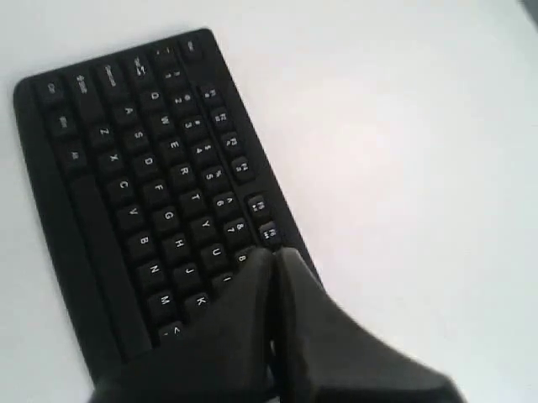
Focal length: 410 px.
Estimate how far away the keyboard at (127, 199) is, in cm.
24.8
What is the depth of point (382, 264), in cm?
28.0
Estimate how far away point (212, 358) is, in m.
0.061
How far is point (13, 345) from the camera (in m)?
0.237
